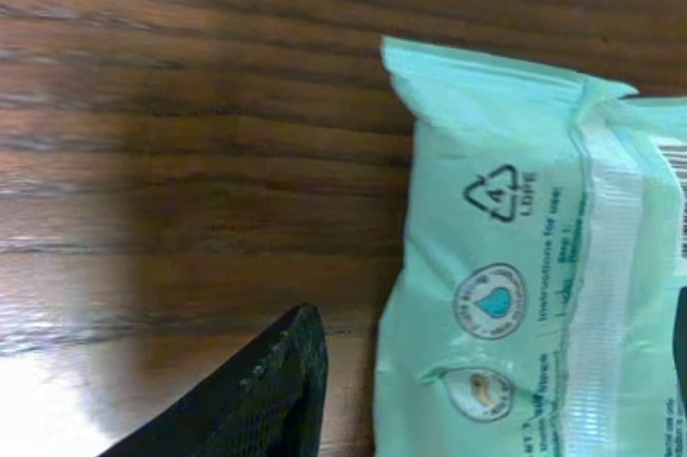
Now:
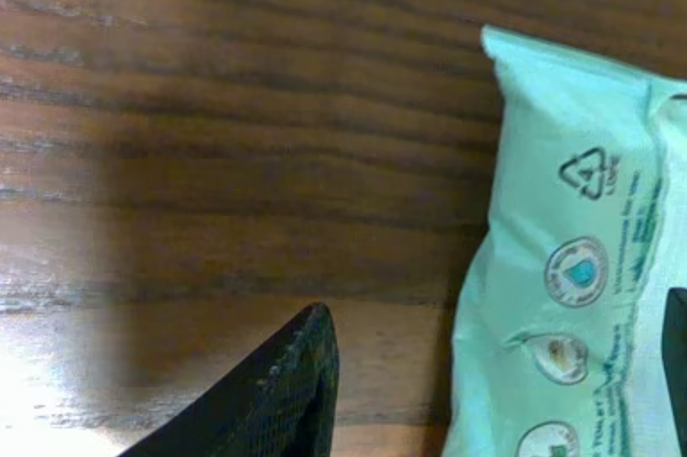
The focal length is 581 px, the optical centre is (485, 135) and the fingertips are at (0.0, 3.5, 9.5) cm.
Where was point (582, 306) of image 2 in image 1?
[499, 338]
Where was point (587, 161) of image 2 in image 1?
[498, 180]
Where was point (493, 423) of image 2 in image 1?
out of view
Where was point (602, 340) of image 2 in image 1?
[527, 371]
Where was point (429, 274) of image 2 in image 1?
[347, 301]
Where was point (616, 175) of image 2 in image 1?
[532, 194]
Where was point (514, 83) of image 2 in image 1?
[415, 98]
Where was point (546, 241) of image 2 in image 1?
[456, 269]
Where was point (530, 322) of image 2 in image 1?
[444, 356]
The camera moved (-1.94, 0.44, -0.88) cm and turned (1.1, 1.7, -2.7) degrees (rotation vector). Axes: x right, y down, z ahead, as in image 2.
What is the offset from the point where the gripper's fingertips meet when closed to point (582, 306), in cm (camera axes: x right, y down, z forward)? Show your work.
In image 1: (499, 338)
Lens distortion: small
Without the rotation = (499, 338) rotated by (-1.1, -1.7, 2.7) degrees = (472, 351)
Shift in x = 472 - 582 = -110 px
Pixels from centre = 472 - 485 = -13 px
Depth = (focal length · move right - pixels from centre · move ahead) / shift = (581 · (-1.94) - (-13) · (-0.88)) / (-110) = (-1127.14 - 11.44) / (-110) = -1138.58 / (-110) = 10.4 cm
Right of the camera = (x - centre x) · depth / focal length = (582 - 485) · 10.4 / 581 = 1.7 cm
Down from the camera = (y - centre y) · depth / focal length = (306 - 135) · 10.4 / 581 = 3.1 cm
Offset = (right, down, depth) - fingertips = (1.7, 3.1, 10.4) - (0.0, 3.5, 9.5) = (1.7, -0.4, 0.9) cm
If I closed now, would that point be between the fingertips? maybe
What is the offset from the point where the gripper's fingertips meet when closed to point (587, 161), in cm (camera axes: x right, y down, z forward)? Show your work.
In image 1: (498, 180)
Lens distortion: small
Without the rotation = (498, 180) rotated by (-1.1, -1.7, 2.7) degrees = (478, 191)
Shift in x = 478 - 587 = -109 px
Pixels from centre = 478 - 485 = -7 px
Depth = (focal length · move right - pixels from centre · move ahead) / shift = (581 · (-1.94) - (-7) · (-0.88)) / (-109) = (-1127.14 - 6.16) / (-109) = -1133.3 / (-109) = 10.4 cm
Right of the camera = (x - centre x) · depth / focal length = (587 - 485) · 10.4 / 581 = 1.8 cm
Down from the camera = (y - centre y) · depth / focal length = (161 - 135) · 10.4 / 581 = 0.5 cm
Offset = (right, down, depth) - fingertips = (1.8, 0.5, 10.4) - (0.0, 3.5, 9.5) = (1.8, -3.0, 0.9) cm
If I closed now, would that point be between the fingertips? no
